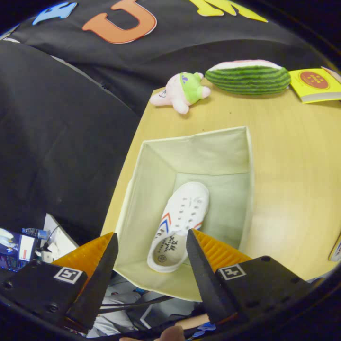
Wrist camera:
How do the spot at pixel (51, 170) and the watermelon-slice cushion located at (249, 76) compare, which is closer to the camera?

The nearer one is the watermelon-slice cushion located at (249, 76).

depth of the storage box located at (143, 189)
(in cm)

Roughly 29 centimetres.

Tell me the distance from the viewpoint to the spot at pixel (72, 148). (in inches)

It's about 30 inches away.

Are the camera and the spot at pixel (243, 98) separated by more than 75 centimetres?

no

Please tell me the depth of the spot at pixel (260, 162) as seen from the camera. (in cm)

Around 33 centimetres.

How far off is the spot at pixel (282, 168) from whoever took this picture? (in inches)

About 11 inches.

